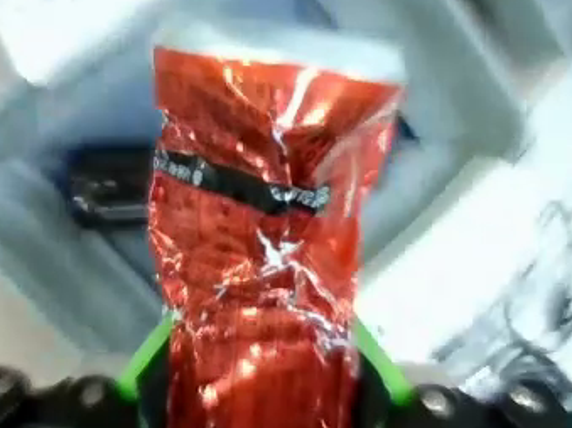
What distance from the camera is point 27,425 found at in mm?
99

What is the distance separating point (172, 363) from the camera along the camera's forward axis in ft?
0.408

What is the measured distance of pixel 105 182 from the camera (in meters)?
0.348

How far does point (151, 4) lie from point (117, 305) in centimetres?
18.8

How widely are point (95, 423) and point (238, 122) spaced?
0.060m

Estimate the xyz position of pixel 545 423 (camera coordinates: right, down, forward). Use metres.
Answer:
(0.050, 0.040, 0.105)

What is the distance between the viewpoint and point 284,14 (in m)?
0.383

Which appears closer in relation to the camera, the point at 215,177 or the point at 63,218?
the point at 215,177

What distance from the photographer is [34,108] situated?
0.330 meters

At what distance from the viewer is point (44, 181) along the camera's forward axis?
13.51 inches

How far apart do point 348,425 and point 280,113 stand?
0.065 meters

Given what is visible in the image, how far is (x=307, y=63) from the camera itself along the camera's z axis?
4.33 inches

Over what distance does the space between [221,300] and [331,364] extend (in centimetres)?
2.6

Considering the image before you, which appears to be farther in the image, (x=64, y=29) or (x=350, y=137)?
(x=64, y=29)

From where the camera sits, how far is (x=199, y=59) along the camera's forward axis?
0.366 feet

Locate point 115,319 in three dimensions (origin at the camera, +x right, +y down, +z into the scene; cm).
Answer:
(-10.3, 6.6, 36.2)

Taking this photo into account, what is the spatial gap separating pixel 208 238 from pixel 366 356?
0.137 ft

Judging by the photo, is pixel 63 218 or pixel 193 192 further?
pixel 63 218

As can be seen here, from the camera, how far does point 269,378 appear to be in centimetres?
11.9

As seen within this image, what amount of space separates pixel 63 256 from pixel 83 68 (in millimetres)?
114

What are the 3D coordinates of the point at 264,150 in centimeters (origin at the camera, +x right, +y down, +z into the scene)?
(-0.4, -1.2, 11.2)
